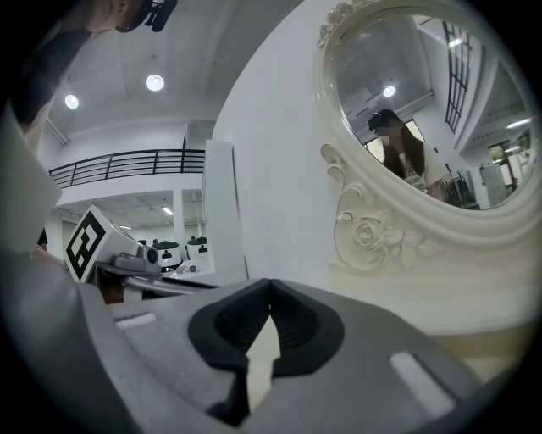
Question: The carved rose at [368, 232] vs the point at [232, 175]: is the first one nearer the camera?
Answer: Yes

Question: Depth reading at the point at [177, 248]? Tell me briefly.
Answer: The depth of the point at [177, 248] is 1864mm.

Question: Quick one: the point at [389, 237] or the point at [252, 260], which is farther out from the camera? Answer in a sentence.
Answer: As for the point at [252, 260] and the point at [389, 237], the farther away is the point at [252, 260].

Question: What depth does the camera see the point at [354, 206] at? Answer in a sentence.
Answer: Seen from the camera, the point at [354, 206] lies at a depth of 248mm.

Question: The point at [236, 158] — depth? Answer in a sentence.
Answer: From where the picture was taken, the point at [236, 158] is about 1018mm away.

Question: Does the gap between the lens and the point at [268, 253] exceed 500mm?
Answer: Yes

